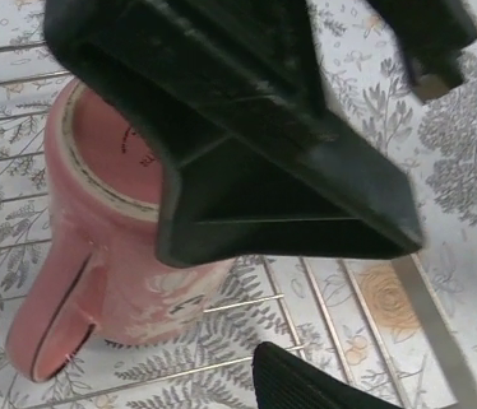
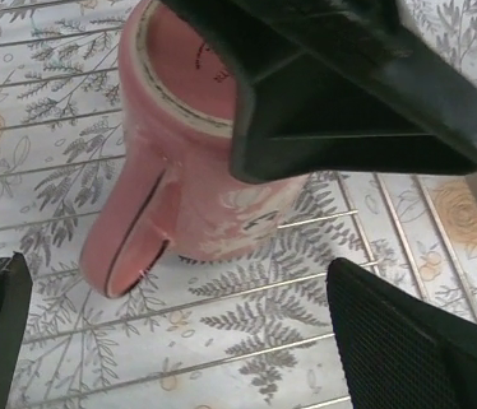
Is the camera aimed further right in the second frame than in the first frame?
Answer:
No
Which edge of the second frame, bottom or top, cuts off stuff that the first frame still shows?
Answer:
Top
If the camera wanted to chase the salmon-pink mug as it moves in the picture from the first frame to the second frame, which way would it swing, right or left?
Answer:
Right
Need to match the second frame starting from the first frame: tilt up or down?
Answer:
Down
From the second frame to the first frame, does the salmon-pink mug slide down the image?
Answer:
Yes
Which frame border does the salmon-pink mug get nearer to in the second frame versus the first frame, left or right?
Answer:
Right
